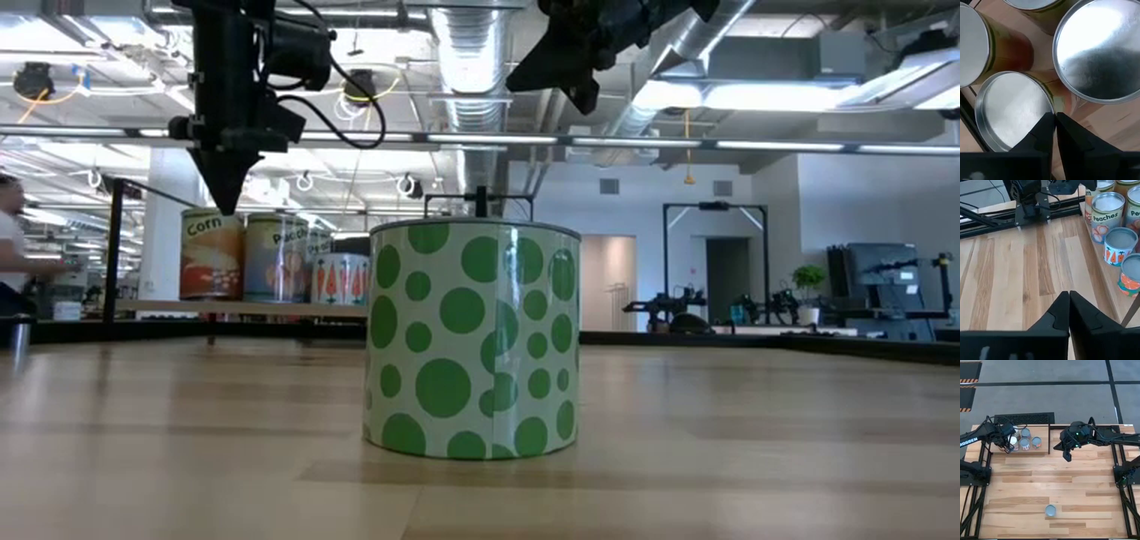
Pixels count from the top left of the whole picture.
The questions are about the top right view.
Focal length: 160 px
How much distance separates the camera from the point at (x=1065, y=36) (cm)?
10.5 cm.

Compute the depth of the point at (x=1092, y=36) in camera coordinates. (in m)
0.102 m.

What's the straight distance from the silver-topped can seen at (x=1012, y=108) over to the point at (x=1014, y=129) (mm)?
17 mm.

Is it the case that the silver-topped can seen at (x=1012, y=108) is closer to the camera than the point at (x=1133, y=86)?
Nope.

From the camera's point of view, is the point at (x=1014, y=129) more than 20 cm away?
Nope.

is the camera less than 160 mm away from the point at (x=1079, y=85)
Yep.

